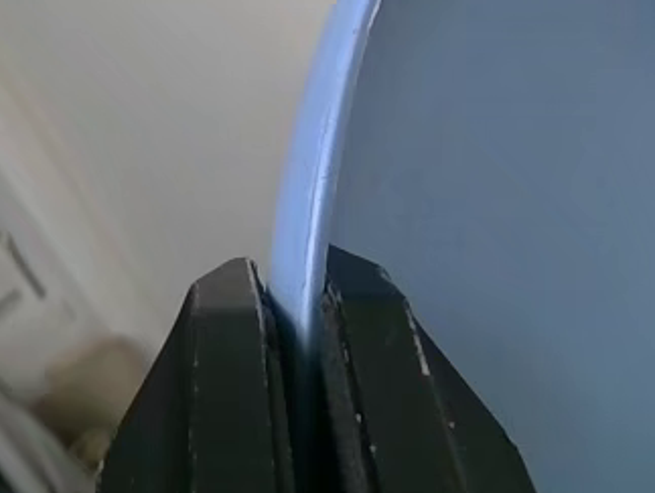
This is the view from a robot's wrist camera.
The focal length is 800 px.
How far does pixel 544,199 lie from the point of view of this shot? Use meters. Pixel 544,199 sits about 0.152 m away.
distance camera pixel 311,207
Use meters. 0.080 m.
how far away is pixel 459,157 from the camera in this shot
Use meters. Somewhere near 0.132 m.
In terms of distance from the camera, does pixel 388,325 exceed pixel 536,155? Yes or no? No.
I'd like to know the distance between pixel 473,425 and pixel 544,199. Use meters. 0.089 m
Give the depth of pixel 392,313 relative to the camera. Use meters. Maybe 0.077 m.
